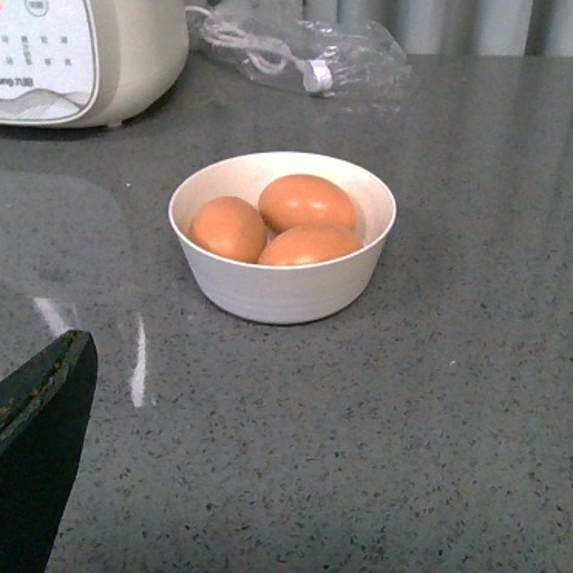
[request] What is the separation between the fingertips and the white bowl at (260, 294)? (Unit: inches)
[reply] 7 in
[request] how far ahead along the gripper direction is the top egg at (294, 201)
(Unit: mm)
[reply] 224 mm
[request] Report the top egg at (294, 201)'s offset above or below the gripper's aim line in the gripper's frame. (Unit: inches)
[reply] 4 in down
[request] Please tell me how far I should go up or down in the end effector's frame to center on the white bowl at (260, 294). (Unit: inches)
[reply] 4 in down
